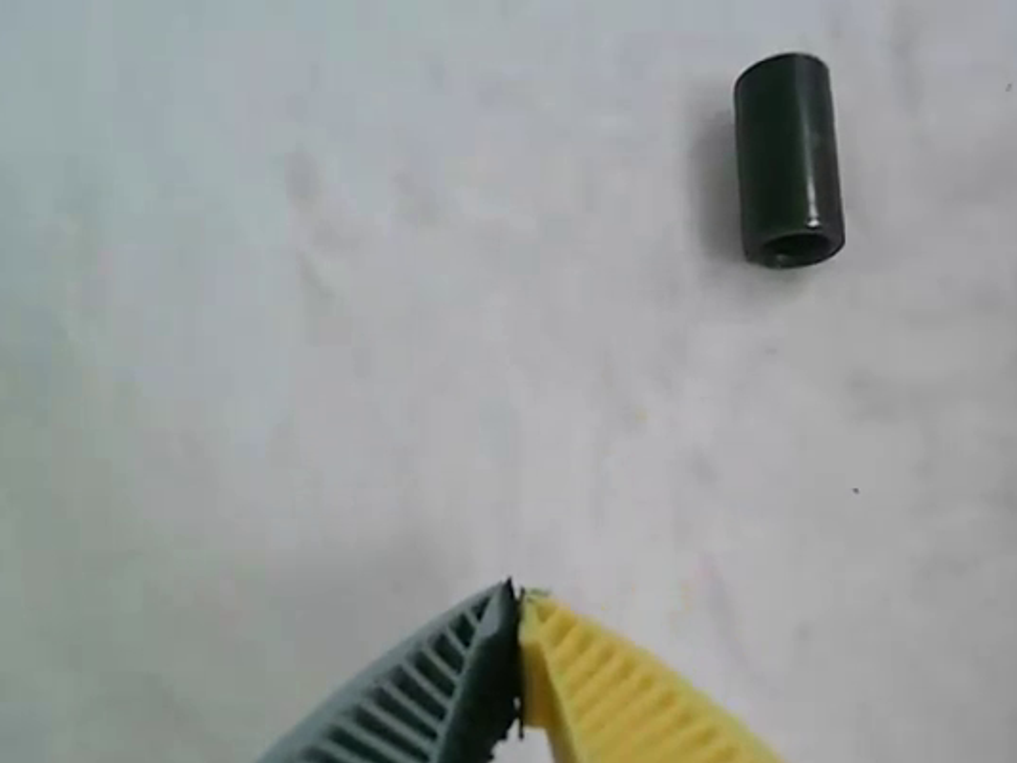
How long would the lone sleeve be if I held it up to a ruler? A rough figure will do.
41 mm

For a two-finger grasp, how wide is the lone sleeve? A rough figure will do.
19 mm

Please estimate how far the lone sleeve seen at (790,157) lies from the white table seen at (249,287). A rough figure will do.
109 mm

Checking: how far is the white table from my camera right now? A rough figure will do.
173 mm

